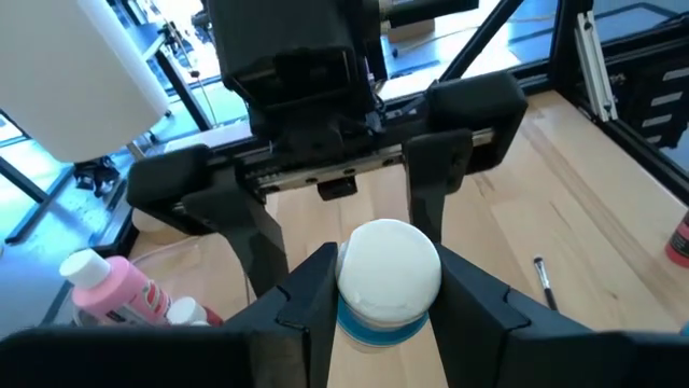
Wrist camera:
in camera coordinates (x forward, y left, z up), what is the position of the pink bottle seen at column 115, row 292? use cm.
(29.2, 19.6, -8.0)
